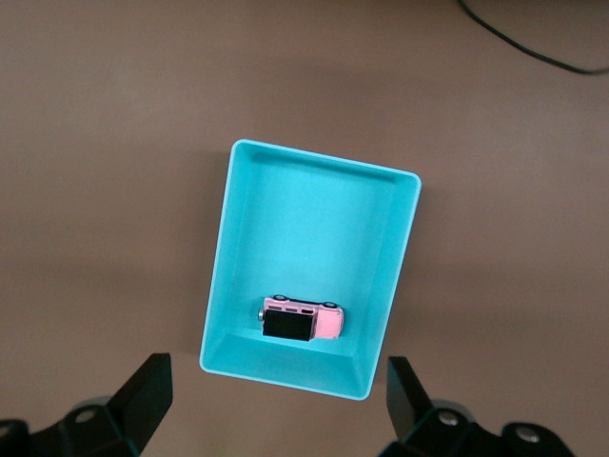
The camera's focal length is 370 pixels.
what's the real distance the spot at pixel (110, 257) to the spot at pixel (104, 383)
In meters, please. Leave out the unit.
0.217
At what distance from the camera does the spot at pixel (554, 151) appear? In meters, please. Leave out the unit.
0.541
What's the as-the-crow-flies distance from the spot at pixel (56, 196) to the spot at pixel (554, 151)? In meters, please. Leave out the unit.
0.759
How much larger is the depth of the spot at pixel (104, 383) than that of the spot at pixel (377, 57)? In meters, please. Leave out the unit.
0.083
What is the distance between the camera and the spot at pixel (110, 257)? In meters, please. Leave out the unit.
0.580
